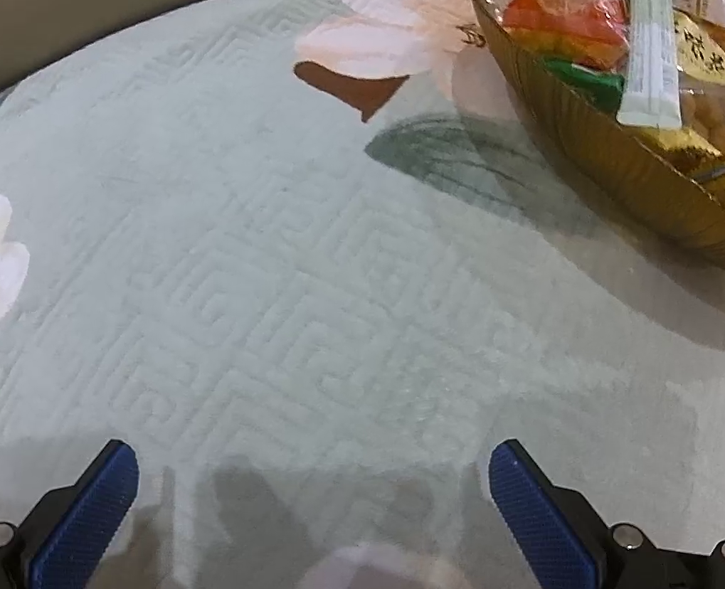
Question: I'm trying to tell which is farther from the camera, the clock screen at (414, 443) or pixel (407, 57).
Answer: can't see any clock screen

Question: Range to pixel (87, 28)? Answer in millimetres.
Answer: 236 mm

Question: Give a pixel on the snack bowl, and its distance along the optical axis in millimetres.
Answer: (631, 166), 130 mm

